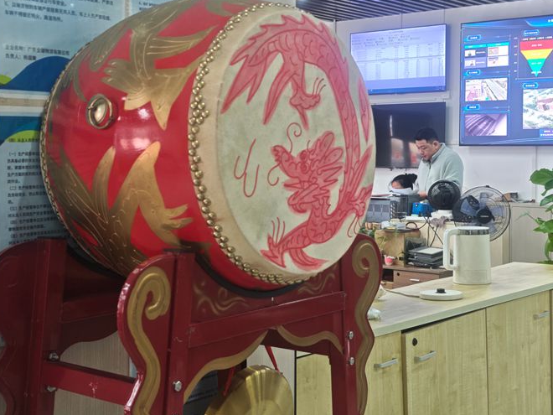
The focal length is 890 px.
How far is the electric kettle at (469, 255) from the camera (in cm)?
341.3
